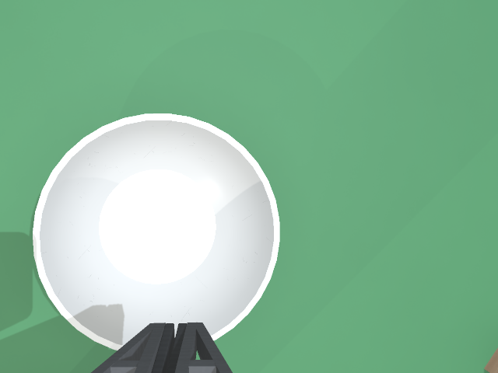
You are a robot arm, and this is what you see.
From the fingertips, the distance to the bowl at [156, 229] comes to twelve centimetres.
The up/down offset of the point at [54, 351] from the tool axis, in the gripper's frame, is seven centimetres down.
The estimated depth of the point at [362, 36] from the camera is twenty-seven centimetres.
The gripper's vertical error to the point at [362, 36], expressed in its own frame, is ten centimetres up.
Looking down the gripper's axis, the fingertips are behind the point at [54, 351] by eleven centimetres.
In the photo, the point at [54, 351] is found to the left of the gripper.
